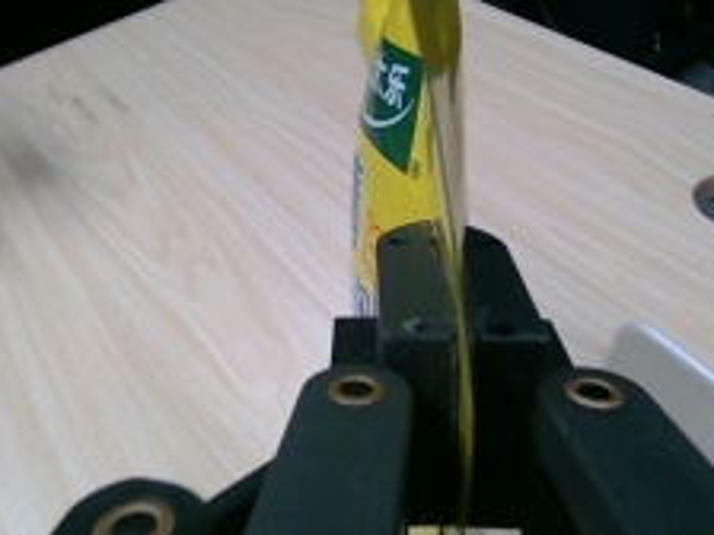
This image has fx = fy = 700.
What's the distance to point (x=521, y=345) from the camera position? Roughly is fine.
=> 0.08 m, roughly.
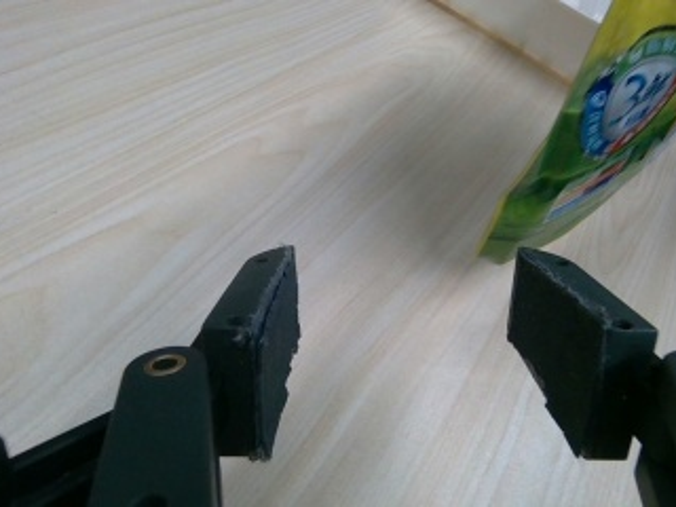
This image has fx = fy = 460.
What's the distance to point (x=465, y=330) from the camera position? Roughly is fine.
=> 0.20 m, roughly.
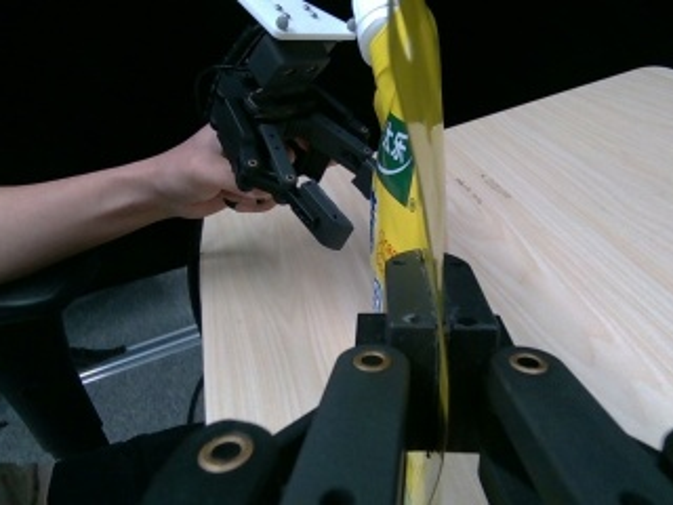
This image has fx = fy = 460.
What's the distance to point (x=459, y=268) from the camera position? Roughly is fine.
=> 0.10 m, roughly.
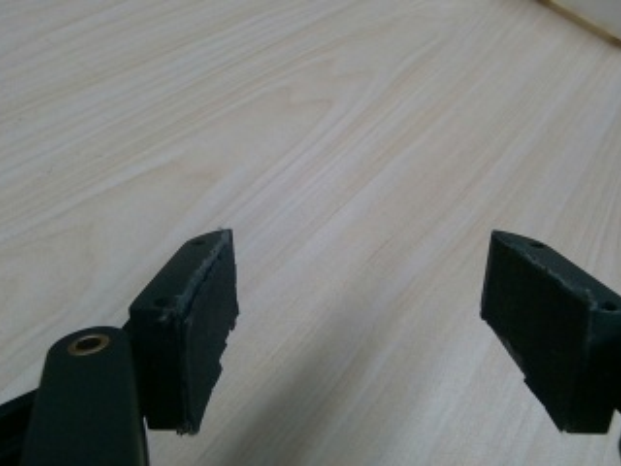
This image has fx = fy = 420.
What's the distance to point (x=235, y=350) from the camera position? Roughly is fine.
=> 0.15 m, roughly.
